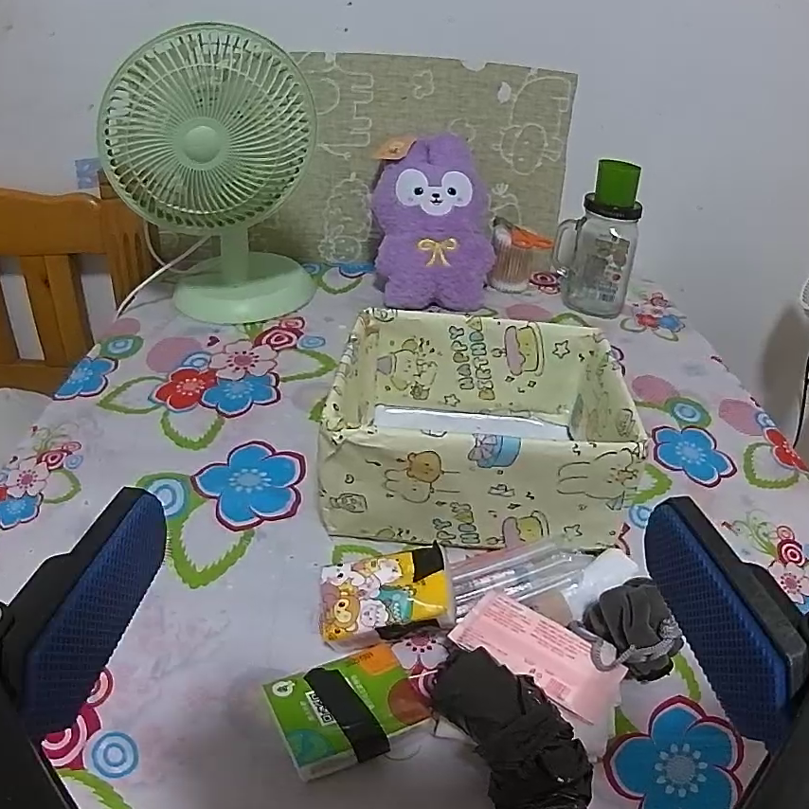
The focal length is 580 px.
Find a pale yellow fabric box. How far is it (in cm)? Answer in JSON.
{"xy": [484, 492], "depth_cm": 33.5}
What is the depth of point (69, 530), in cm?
34.8
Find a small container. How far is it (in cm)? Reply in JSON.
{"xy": [595, 248], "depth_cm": 66.0}
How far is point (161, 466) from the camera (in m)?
0.416
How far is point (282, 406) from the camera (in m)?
0.498
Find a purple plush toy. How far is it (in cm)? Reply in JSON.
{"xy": [432, 196], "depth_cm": 66.6}
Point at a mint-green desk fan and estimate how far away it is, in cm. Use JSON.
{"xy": [206, 116], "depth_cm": 48.2}
